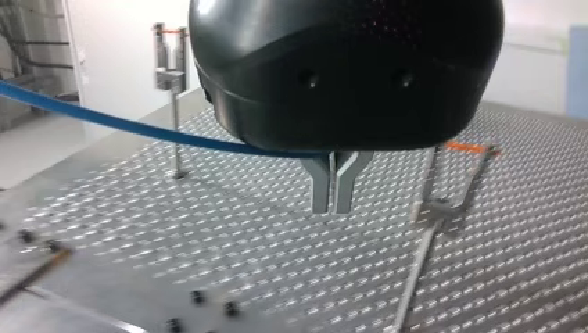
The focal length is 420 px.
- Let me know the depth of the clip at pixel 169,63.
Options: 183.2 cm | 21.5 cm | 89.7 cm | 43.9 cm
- 43.9 cm
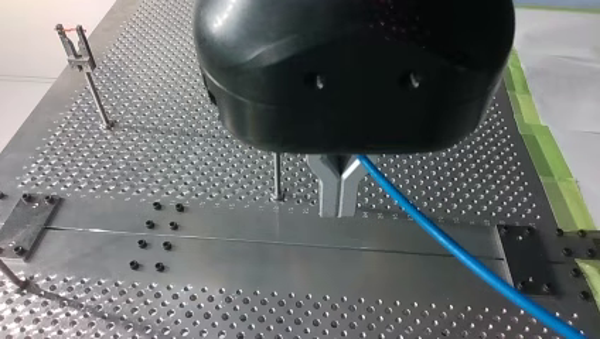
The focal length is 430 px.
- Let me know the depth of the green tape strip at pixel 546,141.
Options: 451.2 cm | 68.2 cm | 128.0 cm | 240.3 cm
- 68.2 cm
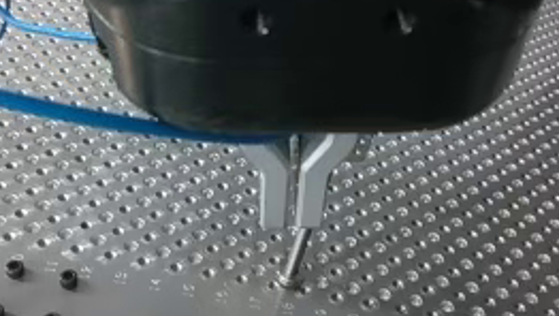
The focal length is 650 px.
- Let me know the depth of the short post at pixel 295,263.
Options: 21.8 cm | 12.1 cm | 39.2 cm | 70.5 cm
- 39.2 cm
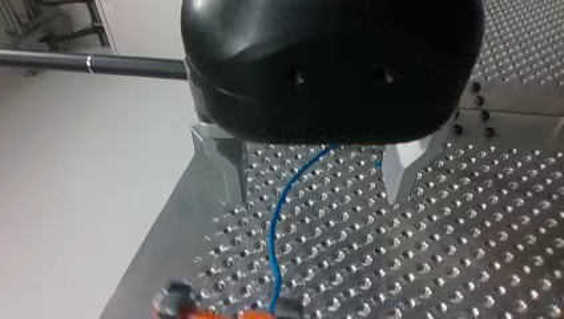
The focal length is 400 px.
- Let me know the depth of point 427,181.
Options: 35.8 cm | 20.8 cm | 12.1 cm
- 35.8 cm
